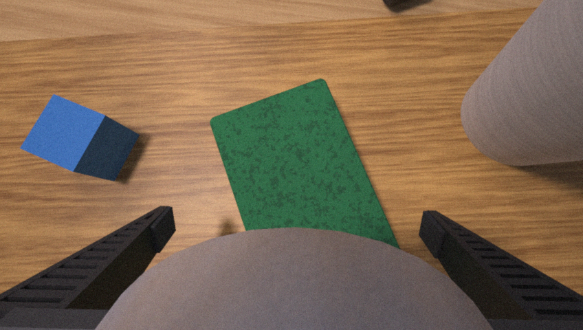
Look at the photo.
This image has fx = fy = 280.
### If you measured from the camera, would the point at <430, 62> or the block at pixel <80, 139> be closer?
The block at pixel <80, 139>.

### Estimate the distance that separates the sponge at pixel <298, 166> and the block at pixel <80, 139>. [mm]
112 millimeters.

### From this vantage point, how far off is the sponge at pixel <298, 166>? [mm]
146 millimeters.

